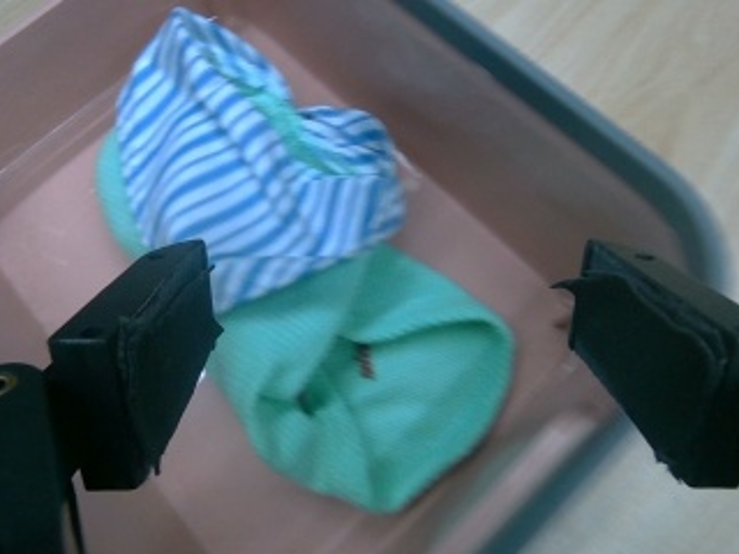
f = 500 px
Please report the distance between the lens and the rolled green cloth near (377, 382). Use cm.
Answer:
Approximately 20.4 centimeters.
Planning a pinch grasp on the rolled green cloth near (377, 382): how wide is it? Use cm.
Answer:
Probably around 10.0 centimeters.
